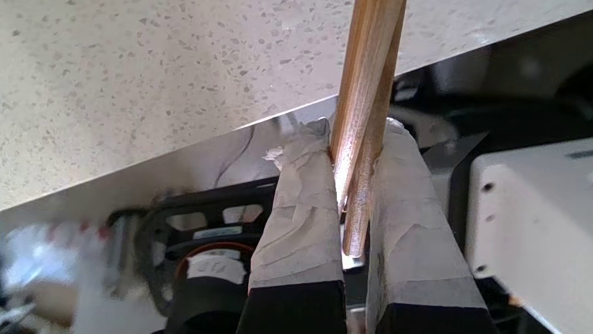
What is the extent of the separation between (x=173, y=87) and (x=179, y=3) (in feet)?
0.180

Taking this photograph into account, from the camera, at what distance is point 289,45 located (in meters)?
0.242

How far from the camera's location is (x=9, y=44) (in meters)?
0.214

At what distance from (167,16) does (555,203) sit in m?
0.301

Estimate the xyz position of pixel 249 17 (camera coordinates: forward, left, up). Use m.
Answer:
(0.224, 0.024, 0.078)

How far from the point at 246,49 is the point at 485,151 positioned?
0.273m

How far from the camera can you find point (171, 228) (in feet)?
1.276

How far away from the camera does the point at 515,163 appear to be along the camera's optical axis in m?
0.379

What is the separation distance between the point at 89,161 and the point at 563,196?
0.350 metres

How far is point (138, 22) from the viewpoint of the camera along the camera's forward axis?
8.48 inches

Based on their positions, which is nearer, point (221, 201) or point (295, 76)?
point (295, 76)

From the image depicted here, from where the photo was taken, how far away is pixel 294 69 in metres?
0.256

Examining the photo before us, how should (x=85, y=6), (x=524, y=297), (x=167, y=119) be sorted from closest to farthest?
(x=85, y=6) < (x=167, y=119) < (x=524, y=297)

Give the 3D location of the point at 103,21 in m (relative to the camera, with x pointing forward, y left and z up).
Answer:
(0.212, 0.095, 0.072)

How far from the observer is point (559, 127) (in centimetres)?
42.7

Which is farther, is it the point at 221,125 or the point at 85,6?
the point at 221,125

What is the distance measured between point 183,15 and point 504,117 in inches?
14.47

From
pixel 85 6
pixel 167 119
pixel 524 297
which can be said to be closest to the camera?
pixel 85 6

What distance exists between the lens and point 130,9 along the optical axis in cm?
20.9

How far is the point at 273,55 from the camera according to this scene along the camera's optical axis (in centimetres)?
24.5

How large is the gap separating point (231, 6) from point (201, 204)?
8.06 inches

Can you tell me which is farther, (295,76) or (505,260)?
(505,260)

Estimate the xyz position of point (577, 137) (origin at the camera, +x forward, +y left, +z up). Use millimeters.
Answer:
(403, -271, 28)
